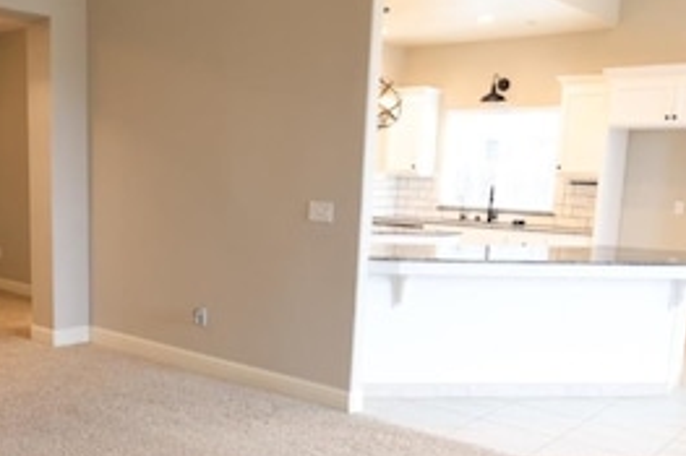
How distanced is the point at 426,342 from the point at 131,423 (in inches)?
71.5

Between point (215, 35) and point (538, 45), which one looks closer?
point (215, 35)

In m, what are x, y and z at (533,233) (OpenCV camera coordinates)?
(1.69, 0.08, 7.33)

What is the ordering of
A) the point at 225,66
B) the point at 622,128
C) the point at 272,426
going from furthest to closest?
the point at 622,128 → the point at 225,66 → the point at 272,426

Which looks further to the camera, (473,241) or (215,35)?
(473,241)

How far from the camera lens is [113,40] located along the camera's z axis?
5229 mm

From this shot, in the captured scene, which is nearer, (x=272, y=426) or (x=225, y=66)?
(x=272, y=426)

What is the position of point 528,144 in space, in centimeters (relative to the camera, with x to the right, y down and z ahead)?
(175, -79, 795)

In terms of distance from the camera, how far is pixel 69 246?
17.4 feet

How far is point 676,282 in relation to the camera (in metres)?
5.03

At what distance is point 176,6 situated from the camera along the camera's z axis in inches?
192

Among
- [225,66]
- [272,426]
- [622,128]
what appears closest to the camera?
[272,426]

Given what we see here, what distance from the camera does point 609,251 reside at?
530 cm

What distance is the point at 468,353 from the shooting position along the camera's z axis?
15.5ft

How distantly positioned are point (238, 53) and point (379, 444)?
2.43 m

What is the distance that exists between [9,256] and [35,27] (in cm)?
328

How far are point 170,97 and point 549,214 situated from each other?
13.5 ft

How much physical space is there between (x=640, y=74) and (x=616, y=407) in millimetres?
3000

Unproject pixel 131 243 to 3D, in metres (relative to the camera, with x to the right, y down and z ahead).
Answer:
(-1.50, 0.11, 5.19)

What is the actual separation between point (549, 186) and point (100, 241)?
443cm

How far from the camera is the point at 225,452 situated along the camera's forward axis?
3475 mm

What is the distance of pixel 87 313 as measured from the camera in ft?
17.9

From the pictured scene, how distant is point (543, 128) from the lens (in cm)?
786
